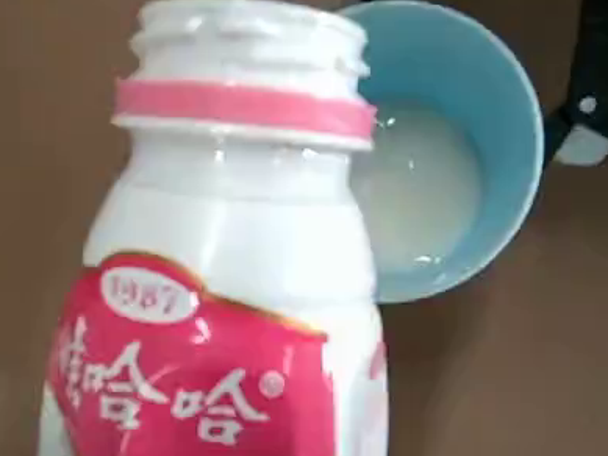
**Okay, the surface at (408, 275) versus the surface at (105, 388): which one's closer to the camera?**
the surface at (105, 388)

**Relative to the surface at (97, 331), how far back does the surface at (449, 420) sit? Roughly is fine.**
approx. 15 cm

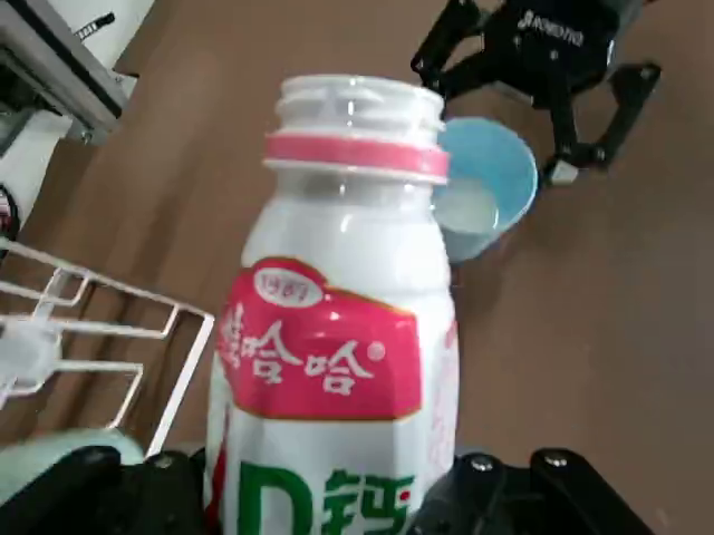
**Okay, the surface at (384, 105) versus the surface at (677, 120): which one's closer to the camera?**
the surface at (384, 105)

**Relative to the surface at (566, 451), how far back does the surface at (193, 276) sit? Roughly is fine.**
approx. 23 cm

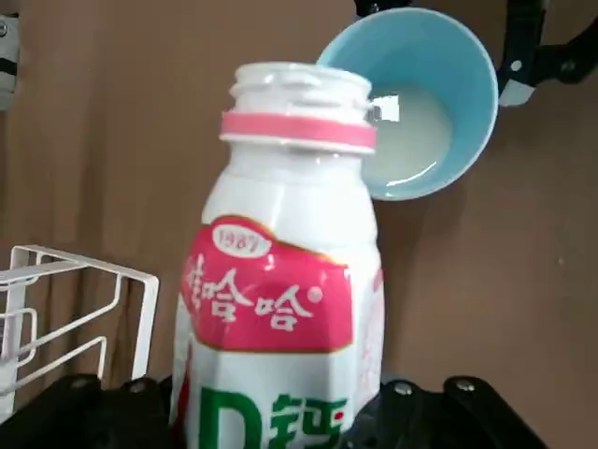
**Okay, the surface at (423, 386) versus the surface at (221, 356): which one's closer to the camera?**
the surface at (221, 356)

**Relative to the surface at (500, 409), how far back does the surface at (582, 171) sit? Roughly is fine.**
approx. 11 cm

